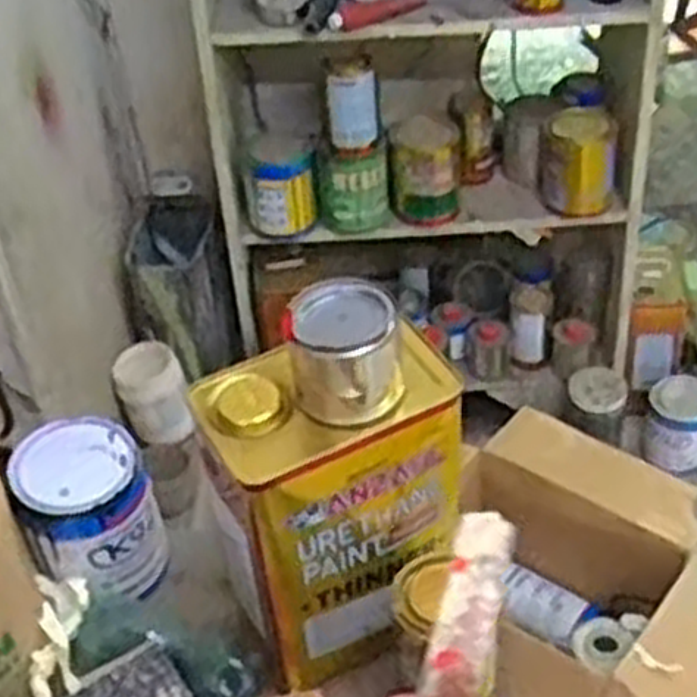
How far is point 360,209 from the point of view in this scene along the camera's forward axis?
177.2 cm

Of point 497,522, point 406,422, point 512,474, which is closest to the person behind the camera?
point 497,522

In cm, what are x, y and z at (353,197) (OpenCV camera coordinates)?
(0.8, -23.2, 176.6)

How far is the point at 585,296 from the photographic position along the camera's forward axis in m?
1.973

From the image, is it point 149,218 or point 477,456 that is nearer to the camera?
point 477,456

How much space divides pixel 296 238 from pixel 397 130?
0.235 metres

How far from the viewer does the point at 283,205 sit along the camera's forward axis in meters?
1.758

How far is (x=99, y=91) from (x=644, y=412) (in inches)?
41.62

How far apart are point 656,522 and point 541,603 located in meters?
0.233

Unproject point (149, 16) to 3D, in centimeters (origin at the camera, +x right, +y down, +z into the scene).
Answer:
(-32.6, -54.2, 188.3)

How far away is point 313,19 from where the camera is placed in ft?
5.082

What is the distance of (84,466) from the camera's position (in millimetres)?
893

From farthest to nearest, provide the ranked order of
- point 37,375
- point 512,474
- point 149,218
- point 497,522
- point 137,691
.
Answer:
point 149,218, point 512,474, point 37,375, point 137,691, point 497,522

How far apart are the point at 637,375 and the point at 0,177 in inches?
45.39

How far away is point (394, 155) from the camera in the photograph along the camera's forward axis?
1.742 meters

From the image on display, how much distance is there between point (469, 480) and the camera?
1.661 metres

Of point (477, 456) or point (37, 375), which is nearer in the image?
point (37, 375)

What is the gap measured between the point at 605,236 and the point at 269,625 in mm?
1281

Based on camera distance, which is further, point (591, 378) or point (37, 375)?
point (591, 378)

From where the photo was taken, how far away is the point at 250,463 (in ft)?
2.394

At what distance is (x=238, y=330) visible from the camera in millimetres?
1882

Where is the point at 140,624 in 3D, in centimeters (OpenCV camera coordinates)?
(-16.2, 21.5, 90.0)

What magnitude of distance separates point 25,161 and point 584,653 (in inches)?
36.97
